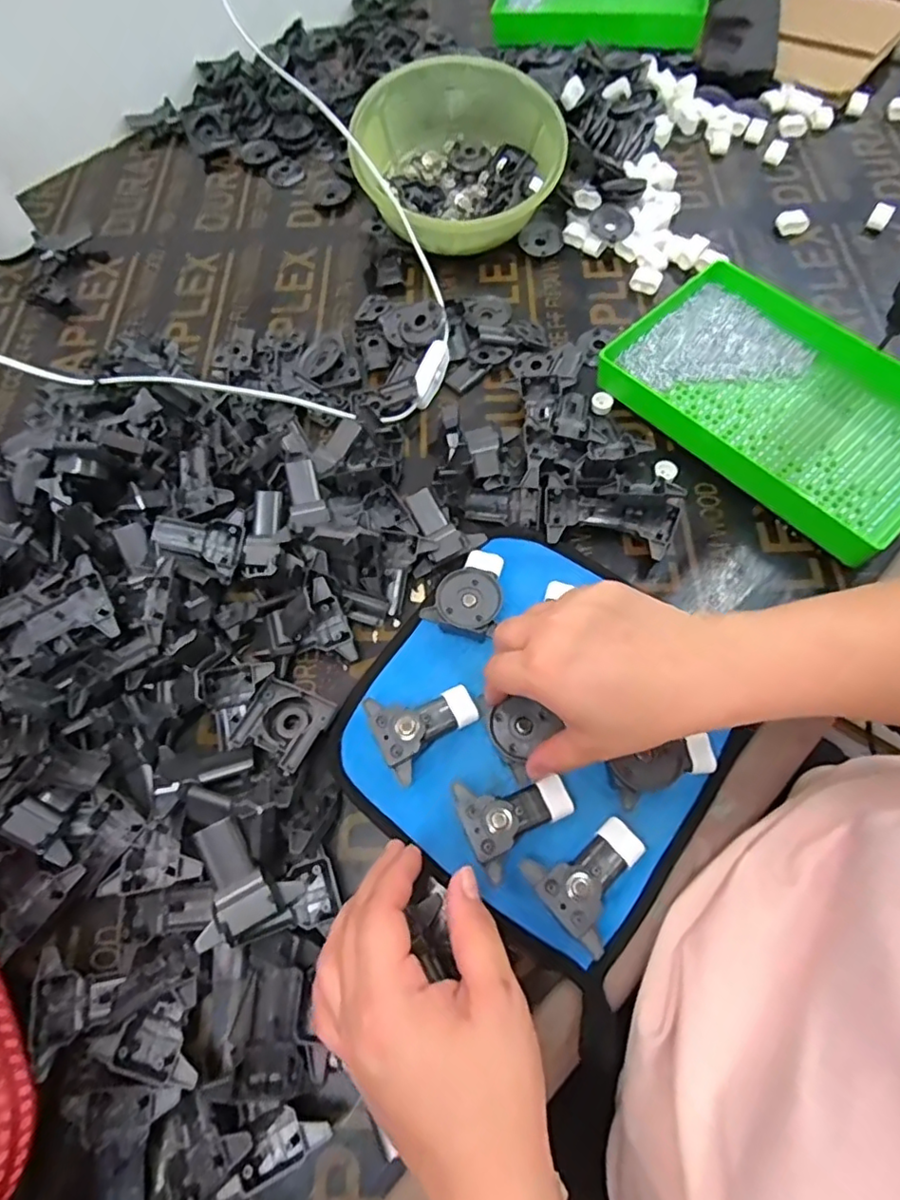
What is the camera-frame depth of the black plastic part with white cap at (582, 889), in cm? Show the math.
Edges: (521, 861), (602, 954)
Actual size across the view ≈ 6.9 cm
Apparent size = √((602 - 521)² + (954 - 861)²) = 123 px
Focal length ≈ 590 px
Distance = focal length × actual size / apparent size = 590 × 6.9 / 123 = 33.1 cm
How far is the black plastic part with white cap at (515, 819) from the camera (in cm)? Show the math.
Edges: (456, 808), (575, 808)
Actual size across the view ≈ 6.9 cm
Apparent size = 575 - 456 = 119 px
Distance = focal length × actual size / apparent size = 590 × 6.9 / 119 = 34.2 cm
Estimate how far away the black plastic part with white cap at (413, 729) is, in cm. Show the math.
Edges: (380, 752), (469, 692)
Actual size across the view ≈ 6.7 cm
Apparent size = √((469 - 380)² + (752 - 692)²) = 107 px
Distance = focal length × actual size / apparent size = 590 × 6.7 / 107 = 36.9 cm
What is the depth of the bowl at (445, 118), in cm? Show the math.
Edges: (348, 155), (567, 155)
Actual size across the view ≈ 20.9 cm
Apparent size = 567 - 348 = 219 px
Distance = focal length × actual size / apparent size = 590 × 20.9 / 219 = 56.3 cm
